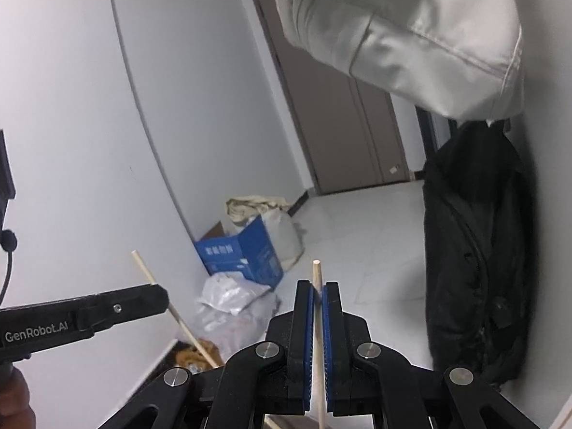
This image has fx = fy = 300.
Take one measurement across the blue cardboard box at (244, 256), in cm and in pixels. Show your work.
Actual size: about 35.2 cm
Endpoints: (208, 271), (272, 245)
Size in pixels = sqrt((272 - 208)^2 + (271 - 245)^2) = 69 px
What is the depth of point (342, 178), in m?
2.562
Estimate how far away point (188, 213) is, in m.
1.384
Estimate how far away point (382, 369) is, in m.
0.071
